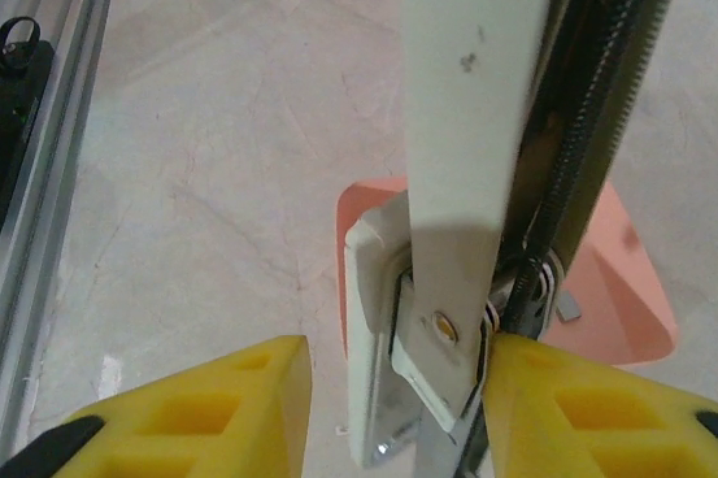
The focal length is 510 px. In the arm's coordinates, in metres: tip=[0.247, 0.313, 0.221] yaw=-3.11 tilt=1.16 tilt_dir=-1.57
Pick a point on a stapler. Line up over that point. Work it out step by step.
Stapler: at (478, 53)
Going straight down, the gripper lands at: (381, 416)
Error right in the image ~ 0.003 m
Error up in the image ~ 0.008 m
Image right, in the arm's axes = (cos(yaw), sin(yaw)) = (cos(-3.11), sin(-3.11)) = (-1.000, -0.032)
Image up, in the arm's axes = (-sin(yaw), cos(yaw)) = (0.032, -1.000)
Move = error right * image right + error up * image up = 0.003 * (-1.000, -0.032) + 0.008 * (0.032, -1.000) = (-0.003, -0.008) m
New position = tip + move = (0.247, 0.313) + (-0.003, -0.008) = (0.244, 0.305) m
Length of the move = sqrt((-0.003)**2 + (-0.008)**2) = 0.009 m
Lined up before the move (within 0.02 m)? 0.009 < 0.02, so yes
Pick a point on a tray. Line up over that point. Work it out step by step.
Tray: at (632, 292)
Going straight down, the gripper lands at: (381, 416)
Error right in the image ~ 0.163 m
Error up in the image ~ 0.110 m
Image right, in the arm's axes = (cos(yaw), sin(yaw)) = (cos(-3.11), sin(-3.11)) = (-1.000, -0.032)
Image up, in the arm's axes = (-sin(yaw), cos(yaw)) = (0.032, -1.000)
Move = error right * image right + error up * image up = 0.163 * (-1.000, -0.032) + 0.110 * (0.032, -1.000) = (-0.159, -0.115) m
New position = tip + move = (0.247, 0.313) + (-0.159, -0.115) = (0.088, 0.198) m
Length of the move = sqrt((-0.159)**2 + (-0.115)**2) = 0.196 m
Lined up before the move (within 0.02 m)? 0.196 >= 0.02, so no
